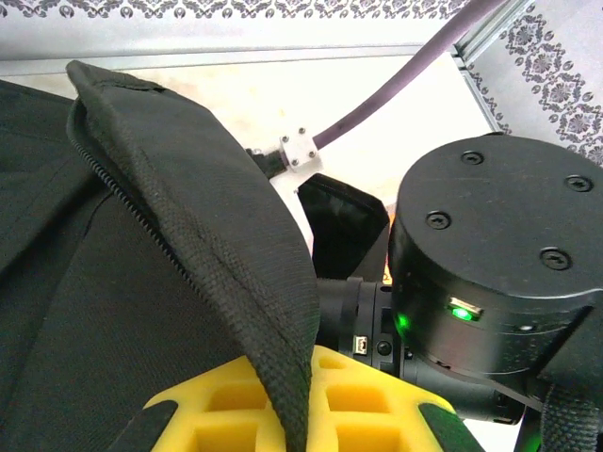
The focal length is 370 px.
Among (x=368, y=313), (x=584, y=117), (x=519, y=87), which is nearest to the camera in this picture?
(x=368, y=313)

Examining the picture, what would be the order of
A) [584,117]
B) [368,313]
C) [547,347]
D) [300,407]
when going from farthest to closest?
[584,117] > [368,313] > [547,347] > [300,407]

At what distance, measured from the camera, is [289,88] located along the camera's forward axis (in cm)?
51.0

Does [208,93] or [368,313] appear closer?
[368,313]

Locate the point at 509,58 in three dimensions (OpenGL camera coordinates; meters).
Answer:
(0.386, 0.307, -0.661)

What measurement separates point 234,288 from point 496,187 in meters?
0.076

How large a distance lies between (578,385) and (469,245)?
2.09 inches

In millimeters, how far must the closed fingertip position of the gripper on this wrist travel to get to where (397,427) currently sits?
39

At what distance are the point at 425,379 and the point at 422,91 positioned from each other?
22.08 inches

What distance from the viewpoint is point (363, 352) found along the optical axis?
0.483 ft

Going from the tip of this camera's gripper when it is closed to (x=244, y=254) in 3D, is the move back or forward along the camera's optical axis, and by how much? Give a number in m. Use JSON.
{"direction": "back", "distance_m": 0.019}

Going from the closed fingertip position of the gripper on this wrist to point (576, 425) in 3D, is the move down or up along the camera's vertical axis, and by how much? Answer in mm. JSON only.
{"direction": "down", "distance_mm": 19}

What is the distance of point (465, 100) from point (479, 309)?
0.642 meters

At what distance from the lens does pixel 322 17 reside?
0.528 metres

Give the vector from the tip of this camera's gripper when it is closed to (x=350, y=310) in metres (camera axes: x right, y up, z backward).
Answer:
(0.022, 0.000, -0.062)

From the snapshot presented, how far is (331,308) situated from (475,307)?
0.253 feet

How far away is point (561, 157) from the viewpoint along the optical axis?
0.336 ft

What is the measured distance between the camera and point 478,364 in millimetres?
109

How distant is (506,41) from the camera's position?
25.88 inches

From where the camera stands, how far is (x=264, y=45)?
0.535 m

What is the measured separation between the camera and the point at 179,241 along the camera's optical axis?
0.232 ft

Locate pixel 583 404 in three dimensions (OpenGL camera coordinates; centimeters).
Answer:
(8.0, -4.8, -10.1)

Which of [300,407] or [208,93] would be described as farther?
[208,93]

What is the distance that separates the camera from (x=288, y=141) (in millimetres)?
190

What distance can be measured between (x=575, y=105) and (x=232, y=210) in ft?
2.331

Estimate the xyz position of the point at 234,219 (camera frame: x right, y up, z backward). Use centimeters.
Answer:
(-1.4, 0.2, -8.2)

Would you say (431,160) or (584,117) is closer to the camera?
(431,160)
